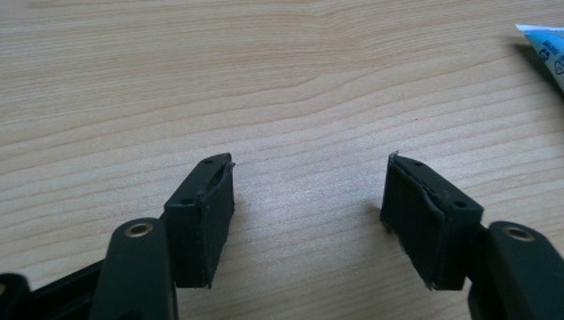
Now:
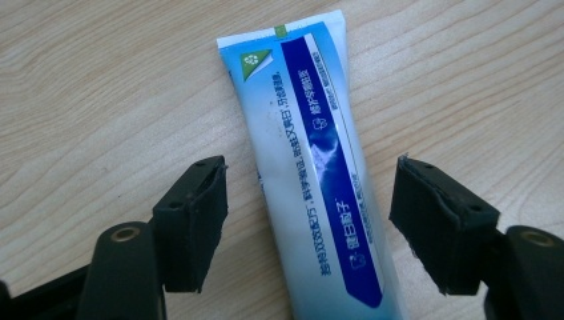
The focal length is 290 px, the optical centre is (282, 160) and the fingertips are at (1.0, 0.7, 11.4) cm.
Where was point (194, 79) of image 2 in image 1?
[483, 53]
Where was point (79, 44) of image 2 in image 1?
[373, 11]
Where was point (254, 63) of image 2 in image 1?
out of view
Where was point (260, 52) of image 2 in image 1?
out of view
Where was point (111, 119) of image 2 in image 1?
[404, 62]
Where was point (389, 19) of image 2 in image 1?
out of view
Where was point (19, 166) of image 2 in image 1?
[316, 75]
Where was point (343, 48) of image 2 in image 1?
out of view
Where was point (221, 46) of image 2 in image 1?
[523, 30]
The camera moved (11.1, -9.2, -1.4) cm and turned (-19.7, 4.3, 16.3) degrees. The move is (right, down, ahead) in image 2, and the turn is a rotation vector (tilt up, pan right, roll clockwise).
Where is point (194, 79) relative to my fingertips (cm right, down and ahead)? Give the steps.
Same point in image 1: (483, 53)
Lens distortion: small
With the camera's turn undone = (483, 53) rotated by (19.7, -4.3, -16.3) degrees = (438, -138)
Parallax in x = 438 - 194 = 244 px
Pixels from centre = 438 - 282 = 156 px
Depth = (focal length · move right - pixels from centre · move ahead) / parallax = (290 · 11.1 - 156 · (-1.4)) / 244 = (3219 - (-218.4)) / 244 = 3437.4 / 244 = 14.1 cm
Right of the camera = (x - centre x) · depth / focal length = (194 - 282) · 14.1 / 290 = -4.3 cm
Down from the camera = (y - centre y) · depth / focal length = (79 - 160) · 14.1 / 290 = -3.9 cm
From the fingertips = (right, down, depth) - fingertips = (-4.3, -3.9, 14.1) - (1.0, 0.7, 11.4) = (-5.3, -4.6, 2.7) cm
Is that point where the fingertips would close? no
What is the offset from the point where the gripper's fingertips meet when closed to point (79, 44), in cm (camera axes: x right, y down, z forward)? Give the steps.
Same point in image 1: (373, 11)
Lens distortion: small
With the camera's turn undone = (373, 11) rotated by (19.7, -4.3, -16.3) degrees = (299, -169)
Parallax in x = 299 - 79 = 220 px
Pixels from centre = 299 - 282 = 17 px
Depth = (focal length · move right - pixels from centre · move ahead) / parallax = (290 · 11.1 - 17 · (-1.4)) / 220 = (3219 - (-23.8)) / 220 = 3242.8 / 220 = 14.7 cm
Right of the camera = (x - centre x) · depth / focal length = (79 - 282) · 14.7 / 290 = -10.3 cm
Down from the camera = (y - centre y) · depth / focal length = (44 - 160) · 14.7 / 290 = -5.9 cm
From the fingertips = (right, down, depth) - fingertips = (-10.3, -5.9, 14.7) - (1.0, 0.7, 11.4) = (-11.3, -6.6, 3.3) cm
Is that point where the fingertips would close? no
